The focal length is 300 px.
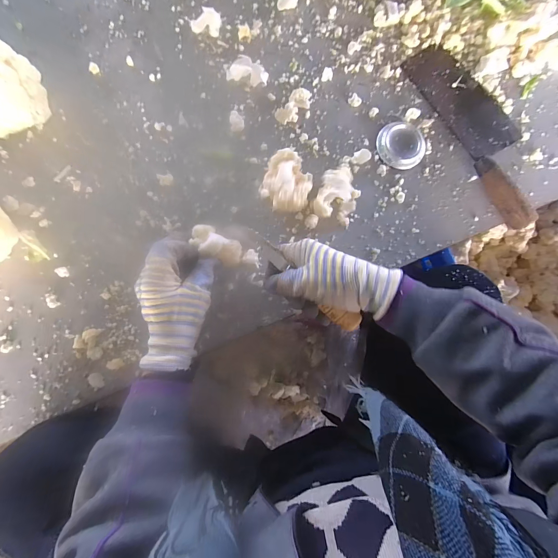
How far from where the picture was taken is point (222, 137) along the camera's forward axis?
37.8 cm

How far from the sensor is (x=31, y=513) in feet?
0.810

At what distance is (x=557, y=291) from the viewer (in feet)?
1.625

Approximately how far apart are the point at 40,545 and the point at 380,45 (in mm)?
634

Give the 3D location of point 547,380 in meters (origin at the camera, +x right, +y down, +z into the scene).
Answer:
(0.195, 0.074, 0.221)

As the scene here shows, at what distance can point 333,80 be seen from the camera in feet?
1.311

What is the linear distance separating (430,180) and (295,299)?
9.82 inches

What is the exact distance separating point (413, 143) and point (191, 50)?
0.308m

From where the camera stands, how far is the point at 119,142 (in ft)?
1.207

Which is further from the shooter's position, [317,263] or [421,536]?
[317,263]

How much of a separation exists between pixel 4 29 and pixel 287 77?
34.8 cm

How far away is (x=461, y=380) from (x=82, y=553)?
12.32 inches

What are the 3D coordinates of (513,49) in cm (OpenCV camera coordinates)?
(32.0, -31.3, 41.4)

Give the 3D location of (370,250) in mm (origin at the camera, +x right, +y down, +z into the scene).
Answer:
(115, -36, 382)

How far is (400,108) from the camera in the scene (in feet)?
1.319

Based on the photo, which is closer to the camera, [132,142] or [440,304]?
[440,304]

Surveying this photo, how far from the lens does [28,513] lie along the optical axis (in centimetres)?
24.7

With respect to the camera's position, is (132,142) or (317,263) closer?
(317,263)

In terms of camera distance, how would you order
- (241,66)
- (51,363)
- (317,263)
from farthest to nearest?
(241,66) → (51,363) → (317,263)

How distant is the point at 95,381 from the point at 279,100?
40.3cm

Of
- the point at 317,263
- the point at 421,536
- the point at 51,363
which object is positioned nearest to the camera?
the point at 421,536

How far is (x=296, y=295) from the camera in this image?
0.992 ft

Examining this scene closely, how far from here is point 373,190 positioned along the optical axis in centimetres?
39.0
